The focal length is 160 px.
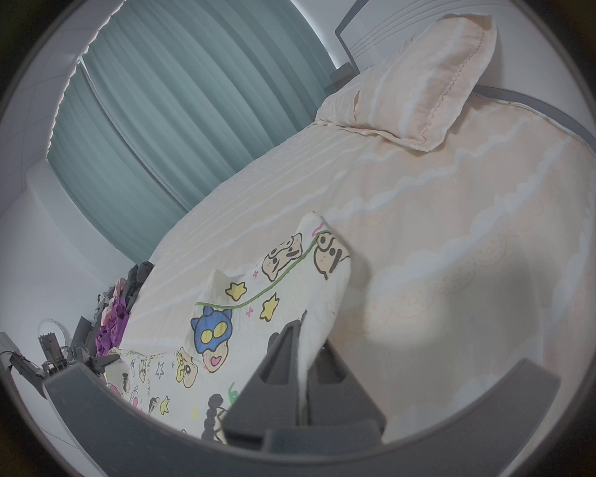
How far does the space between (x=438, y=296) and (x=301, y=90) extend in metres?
1.453

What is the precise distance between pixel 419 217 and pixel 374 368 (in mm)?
104

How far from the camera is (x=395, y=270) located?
0.089 m

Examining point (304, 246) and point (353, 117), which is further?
point (353, 117)

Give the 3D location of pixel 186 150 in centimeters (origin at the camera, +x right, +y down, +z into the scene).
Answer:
(-93.5, -73.4, 107.1)

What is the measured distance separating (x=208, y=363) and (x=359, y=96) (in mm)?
483

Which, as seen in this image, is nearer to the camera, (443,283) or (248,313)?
(443,283)

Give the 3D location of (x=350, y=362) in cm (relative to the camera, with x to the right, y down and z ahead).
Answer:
(2.8, 6.5, 6.9)

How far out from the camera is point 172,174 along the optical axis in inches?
45.84

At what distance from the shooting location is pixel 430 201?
106 mm

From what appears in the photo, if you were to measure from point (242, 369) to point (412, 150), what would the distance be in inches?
11.11

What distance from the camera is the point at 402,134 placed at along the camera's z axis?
184 millimetres

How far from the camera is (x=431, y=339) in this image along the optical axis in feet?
0.180

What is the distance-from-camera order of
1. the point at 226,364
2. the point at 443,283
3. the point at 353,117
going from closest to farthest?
1. the point at 443,283
2. the point at 226,364
3. the point at 353,117

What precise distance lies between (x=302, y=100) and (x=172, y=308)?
1.439 metres

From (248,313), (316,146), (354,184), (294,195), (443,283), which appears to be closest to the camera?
(443,283)

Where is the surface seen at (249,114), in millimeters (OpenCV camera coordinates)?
(-362, -926, 991)

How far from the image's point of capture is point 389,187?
0.140 meters

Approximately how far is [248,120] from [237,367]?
1.388 m

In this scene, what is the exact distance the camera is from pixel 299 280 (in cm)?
10.7

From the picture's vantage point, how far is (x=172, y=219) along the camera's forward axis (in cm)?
142.3

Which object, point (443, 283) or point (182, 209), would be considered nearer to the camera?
point (443, 283)

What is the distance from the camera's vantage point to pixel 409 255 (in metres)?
0.090
